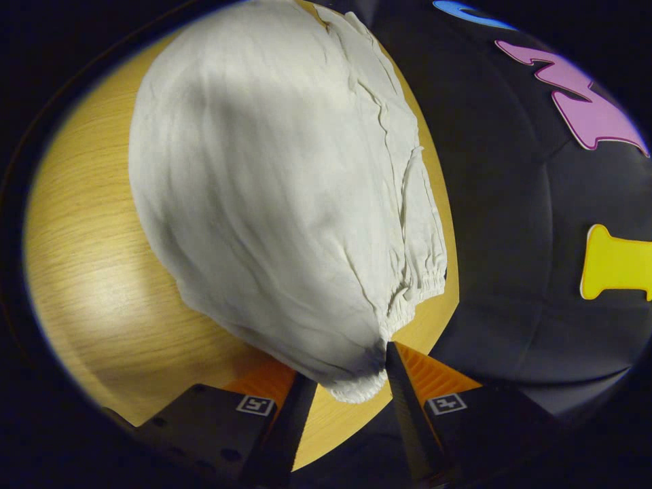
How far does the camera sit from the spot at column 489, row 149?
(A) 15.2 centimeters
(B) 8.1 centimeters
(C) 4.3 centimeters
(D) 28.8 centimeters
(D) 28.8 centimeters
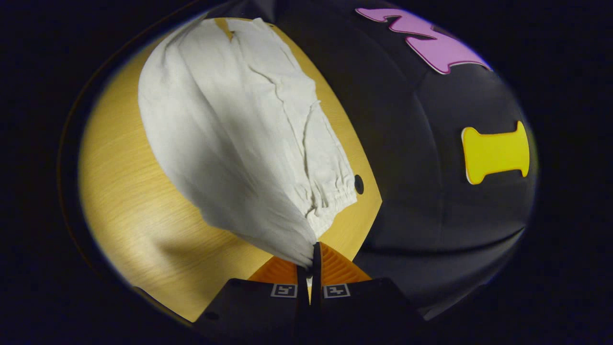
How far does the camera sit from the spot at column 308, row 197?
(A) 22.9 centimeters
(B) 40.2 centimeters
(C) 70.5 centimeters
(A) 22.9 centimeters
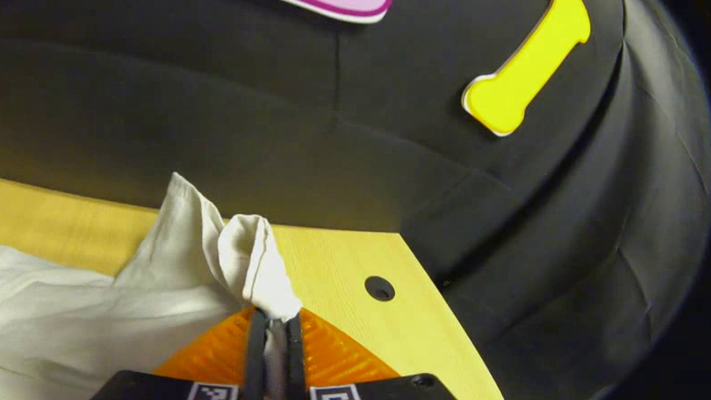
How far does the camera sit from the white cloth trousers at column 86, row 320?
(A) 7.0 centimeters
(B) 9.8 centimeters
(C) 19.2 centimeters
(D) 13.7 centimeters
(D) 13.7 centimeters
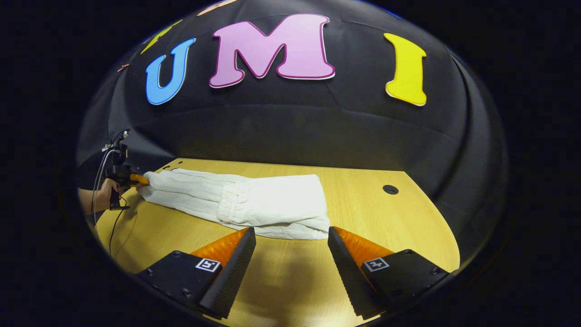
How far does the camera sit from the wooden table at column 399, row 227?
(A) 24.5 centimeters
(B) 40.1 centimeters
(A) 24.5 centimeters
